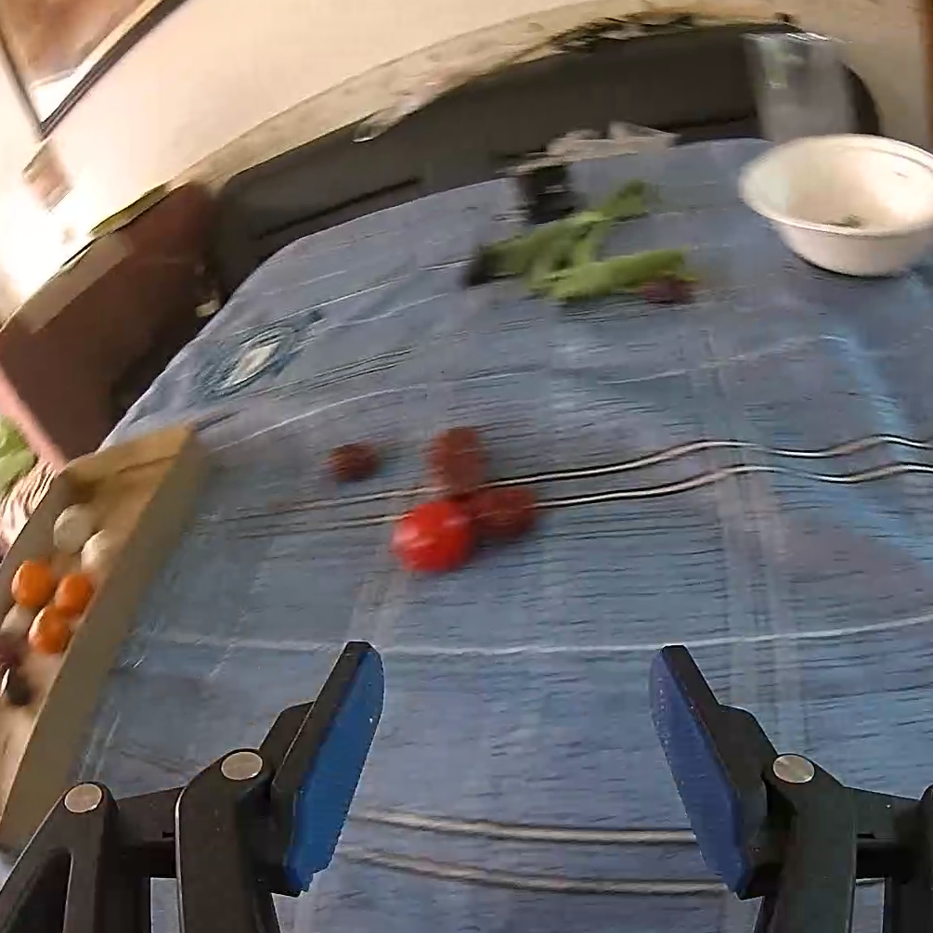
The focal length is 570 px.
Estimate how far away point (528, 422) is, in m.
0.278
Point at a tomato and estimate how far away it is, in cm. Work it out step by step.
Position in the image: (434, 535)
Endpoints: (391, 535), (475, 535)
Apparent span = 475 - 391 = 84 px
Real span ≈ 3.6 cm
Distance from the camera = focal length × real span / apparent span = 570 × 3.6 / 84 = 24.4 cm
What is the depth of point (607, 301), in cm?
34.4
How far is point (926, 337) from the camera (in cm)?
23.2
